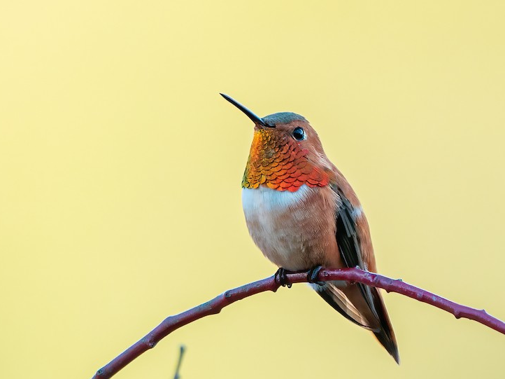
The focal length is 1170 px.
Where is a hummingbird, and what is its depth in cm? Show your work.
Position in the image: (310, 217)
Edges: (222, 93), (396, 361)
Apparent size = √((396 - 222)² + (361 - 93)²) = 320 px
Physical size ≈ 8.0 cm
Distance from the camera = focal length · physical size / apparent size = 1170 · 8.0 / 320 = 29.2 cm
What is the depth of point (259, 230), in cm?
29.3
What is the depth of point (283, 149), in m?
0.296
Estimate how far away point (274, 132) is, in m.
0.298
